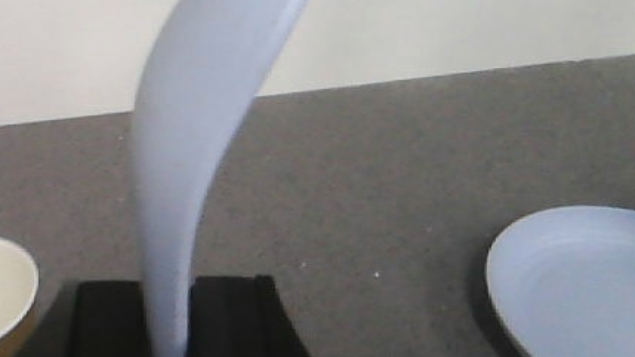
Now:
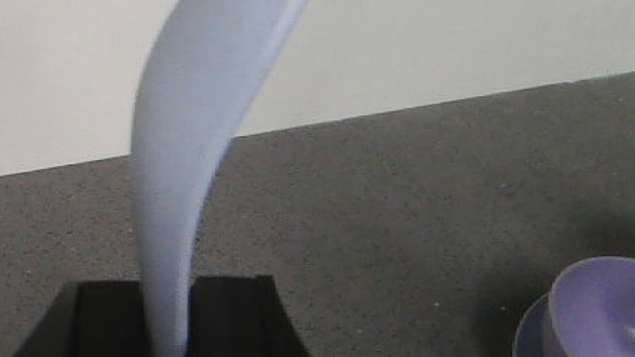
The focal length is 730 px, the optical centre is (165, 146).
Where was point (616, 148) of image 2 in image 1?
[611, 118]
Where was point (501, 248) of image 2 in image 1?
[491, 191]
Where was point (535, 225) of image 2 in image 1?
[525, 175]
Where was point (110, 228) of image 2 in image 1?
hidden
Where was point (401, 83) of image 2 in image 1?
[416, 56]
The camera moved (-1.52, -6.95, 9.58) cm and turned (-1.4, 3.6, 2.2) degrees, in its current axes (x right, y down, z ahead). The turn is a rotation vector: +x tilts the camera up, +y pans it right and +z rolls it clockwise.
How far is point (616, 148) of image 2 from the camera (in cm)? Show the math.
Match in image 1: (611, 118)
Lens distortion: small
Without the rotation = (611, 118) rotated by (1.4, -3.6, -2.2) degrees = (549, 86)
Parallax in x = 549 − 616 = -67 px
Pixels from centre = 549 − 165 = 384 px
Depth = (focal length × move right − pixels from centre × move ahead) / parallax = (730 × (-1.52) − 384 × 9.58) / (-67) = (-1109.6 − 3678.72) / (-67) = -4788.32 / (-67) = 71.5 cm
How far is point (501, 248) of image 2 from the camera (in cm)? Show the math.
Match in image 1: (491, 191)
Lens distortion: small
Without the rotation = (491, 191) rotated by (1.4, -3.6, -2.2) degrees = (438, 161)
Parallax in y = 161 − 248 = -87 px
Pixels from centre = 161 − 146 = 15 px
Depth = (focal length × move down − pixels from centre × move ahead) / parallax = (730 × (-6.95) − 15 × 9.58) / (-87) = (-5073.5 − 143.7) / (-87) = -5217.2 / (-87) = 60.0 cm
